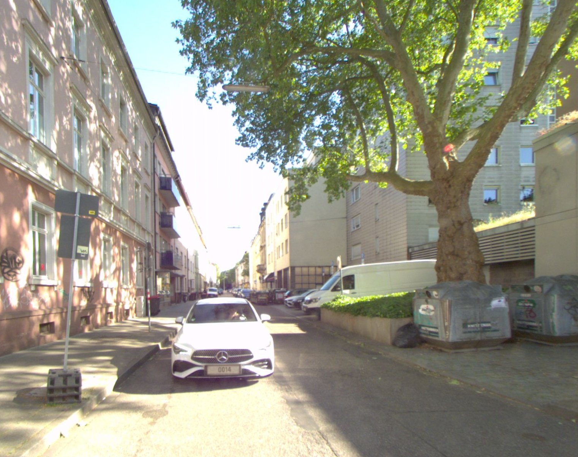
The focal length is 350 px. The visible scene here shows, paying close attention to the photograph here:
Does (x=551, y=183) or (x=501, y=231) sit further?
(x=501, y=231)

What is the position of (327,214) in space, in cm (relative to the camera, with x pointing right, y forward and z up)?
(365, 3805, 120)

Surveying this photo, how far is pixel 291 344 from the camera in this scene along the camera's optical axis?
10.4m

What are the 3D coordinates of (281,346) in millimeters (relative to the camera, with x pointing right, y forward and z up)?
(-258, 10020, -3499)

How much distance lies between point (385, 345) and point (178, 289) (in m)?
26.9

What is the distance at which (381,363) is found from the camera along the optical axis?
26.7 ft

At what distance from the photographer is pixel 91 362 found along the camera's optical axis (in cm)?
658

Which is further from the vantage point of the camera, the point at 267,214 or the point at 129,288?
the point at 267,214

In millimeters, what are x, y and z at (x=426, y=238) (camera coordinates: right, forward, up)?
(9225, 26228, -887)

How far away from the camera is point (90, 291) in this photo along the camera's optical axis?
1096cm

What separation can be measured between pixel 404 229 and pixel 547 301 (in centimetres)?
1800

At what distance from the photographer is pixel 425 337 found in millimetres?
8956

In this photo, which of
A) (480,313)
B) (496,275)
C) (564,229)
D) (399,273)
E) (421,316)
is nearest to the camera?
(480,313)

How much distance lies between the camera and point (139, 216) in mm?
18790

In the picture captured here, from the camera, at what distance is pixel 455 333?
26.7 feet

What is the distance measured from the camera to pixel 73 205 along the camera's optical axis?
4.75 m

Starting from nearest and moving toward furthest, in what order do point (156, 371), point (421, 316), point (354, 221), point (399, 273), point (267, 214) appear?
point (156, 371) → point (421, 316) → point (399, 273) → point (354, 221) → point (267, 214)

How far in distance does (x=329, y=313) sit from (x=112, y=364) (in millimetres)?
10002

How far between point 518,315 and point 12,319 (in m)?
12.2

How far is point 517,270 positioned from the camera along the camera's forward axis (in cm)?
1820

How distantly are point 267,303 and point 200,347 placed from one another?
2773cm

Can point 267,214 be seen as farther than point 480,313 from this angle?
Yes

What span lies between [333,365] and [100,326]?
877 cm
